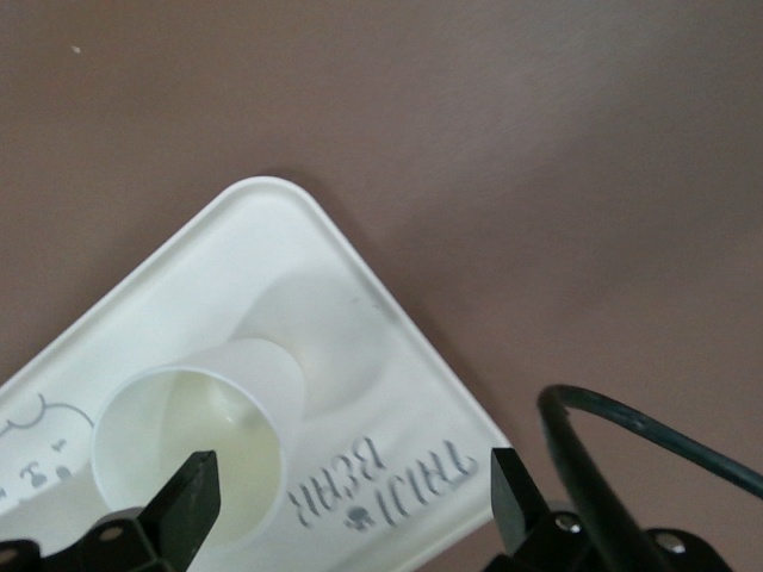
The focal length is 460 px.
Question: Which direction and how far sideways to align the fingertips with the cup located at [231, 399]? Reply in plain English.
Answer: Roughly 0.070m to the left for the cup located at [231, 399].

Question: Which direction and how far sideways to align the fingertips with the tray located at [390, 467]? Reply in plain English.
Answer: Roughly 0.015m to the right for the tray located at [390, 467].

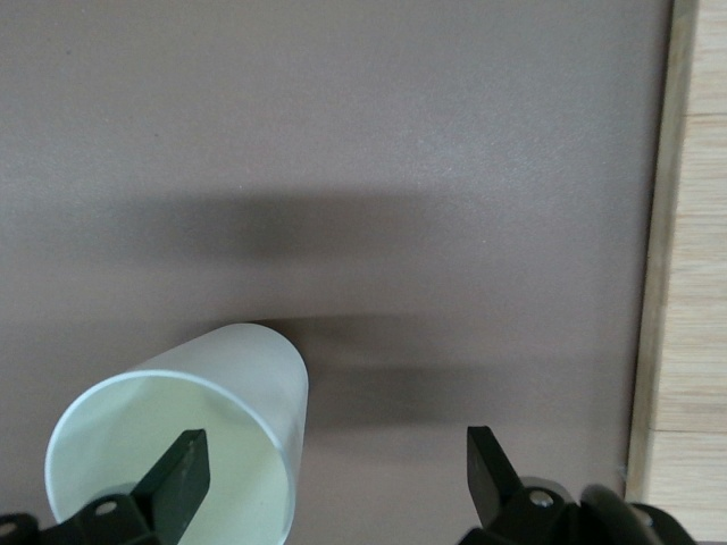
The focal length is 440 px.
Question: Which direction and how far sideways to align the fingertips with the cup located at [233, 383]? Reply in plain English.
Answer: Roughly 0.029m to the left for the cup located at [233, 383].

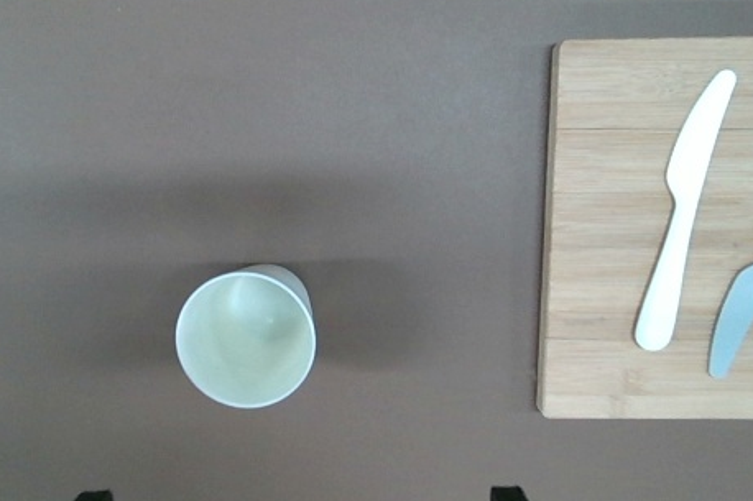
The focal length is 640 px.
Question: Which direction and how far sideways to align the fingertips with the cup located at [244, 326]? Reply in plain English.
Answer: Roughly 0.052m to the left for the cup located at [244, 326].

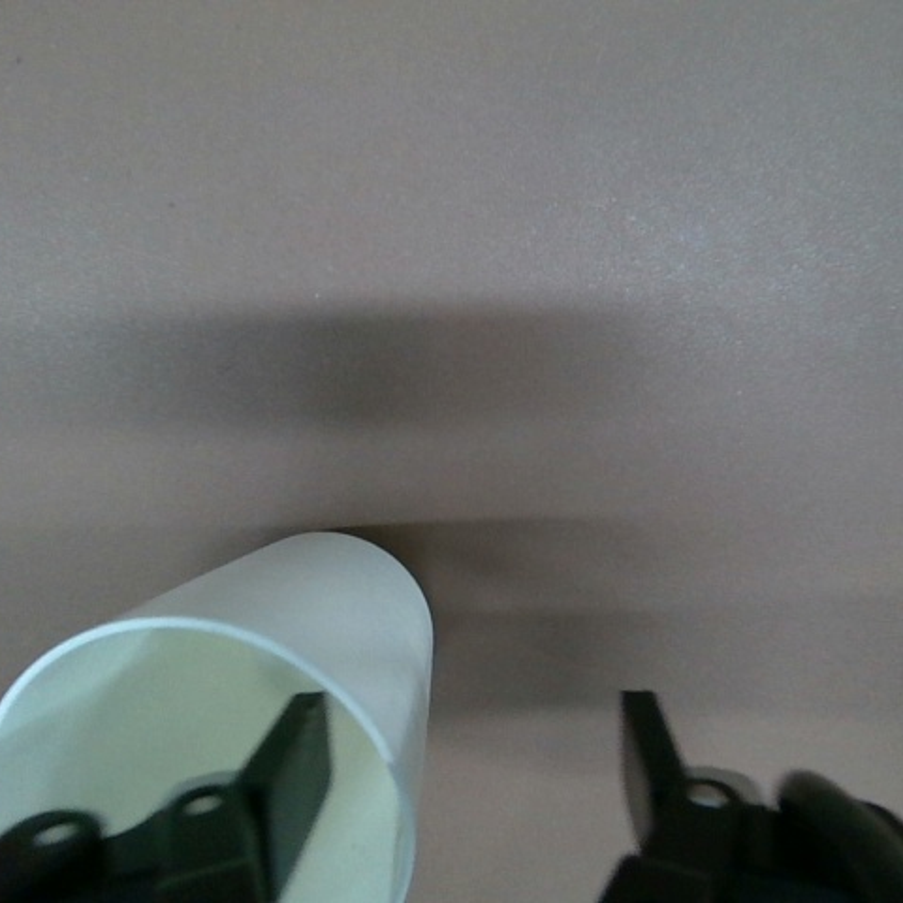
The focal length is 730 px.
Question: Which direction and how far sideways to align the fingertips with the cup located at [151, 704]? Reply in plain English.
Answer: Roughly 0.073m to the left for the cup located at [151, 704].

